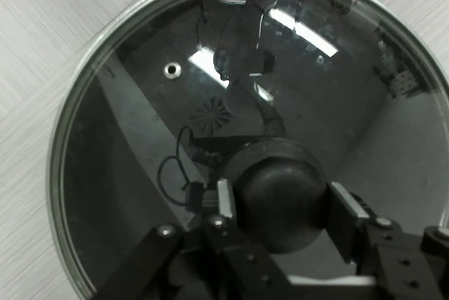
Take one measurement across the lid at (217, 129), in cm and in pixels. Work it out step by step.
Actual size ≈ 25.0 cm
Edge pixels: (50, 161), (448, 86)
Apparent size = √((448 - 50)² + (161 - 86)²) = 405 px
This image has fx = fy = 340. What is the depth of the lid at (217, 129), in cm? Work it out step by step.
Depth = focal length × actual size / apparent size = 340 × 25.0 / 405 = 21.0 cm
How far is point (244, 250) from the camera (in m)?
0.103
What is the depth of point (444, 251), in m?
0.112
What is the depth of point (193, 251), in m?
0.117
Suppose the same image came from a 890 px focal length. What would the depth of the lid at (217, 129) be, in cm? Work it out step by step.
Depth = focal length × actual size / apparent size = 890 × 25.0 / 405 = 54.9 cm
